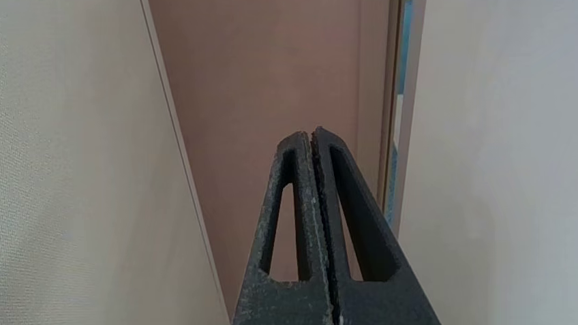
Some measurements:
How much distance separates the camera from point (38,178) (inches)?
about 11.1 in
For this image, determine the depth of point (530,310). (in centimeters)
about 80.8 cm
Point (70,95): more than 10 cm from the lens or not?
yes
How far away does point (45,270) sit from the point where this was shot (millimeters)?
about 279 mm
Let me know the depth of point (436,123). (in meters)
about 0.576 m
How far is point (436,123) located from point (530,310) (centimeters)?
about 46.2 cm
